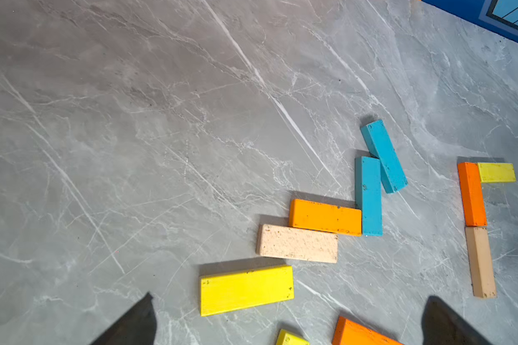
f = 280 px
Prompt: Estimate the actual length of the yellow block seen at [229, 291]. Give it in m. A rough figure will do. Answer in JSON.
Response: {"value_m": 0.09}

Prompt: Which is closer to the camera if you compare the orange block seen at [360, 341] and the yellow block seen at [229, 291]? Answer in JSON.
Response: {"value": "yellow block"}

